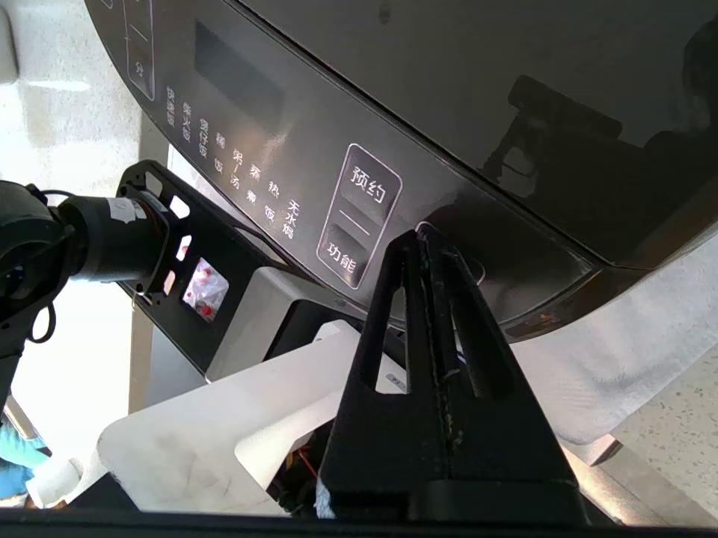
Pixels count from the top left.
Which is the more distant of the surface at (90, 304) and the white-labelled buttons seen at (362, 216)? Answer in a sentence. Between the surface at (90, 304) and the white-labelled buttons seen at (362, 216), the one lying at greater depth is the surface at (90, 304).
